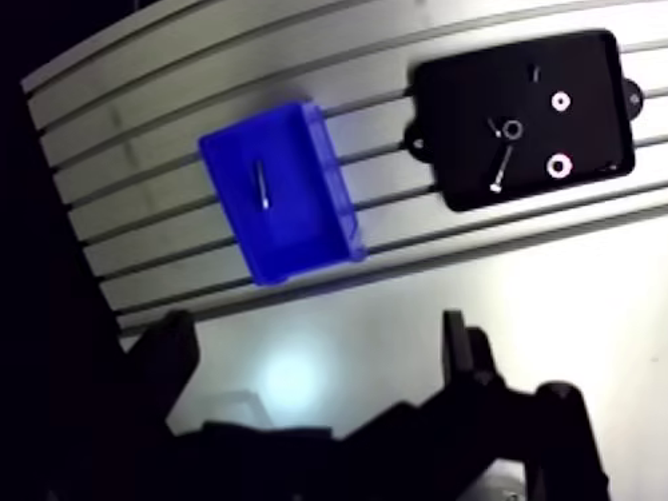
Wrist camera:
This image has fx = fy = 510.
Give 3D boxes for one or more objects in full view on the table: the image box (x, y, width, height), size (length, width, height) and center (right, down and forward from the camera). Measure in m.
- blue plastic bin: [199, 103, 167, 182], [0.161, 0.111, 0.075], [-0.043, -0.053, 0.486] m

